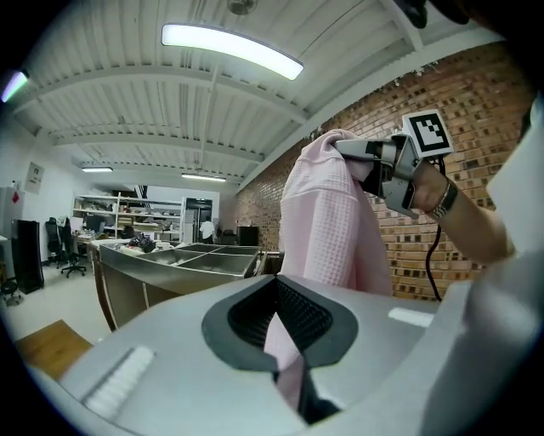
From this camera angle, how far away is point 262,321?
80mm

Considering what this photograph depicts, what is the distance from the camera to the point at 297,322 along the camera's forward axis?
0.072m

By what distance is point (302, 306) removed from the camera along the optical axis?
0.069 metres

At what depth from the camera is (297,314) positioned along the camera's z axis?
0.240ft

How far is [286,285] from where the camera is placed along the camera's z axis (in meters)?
0.087
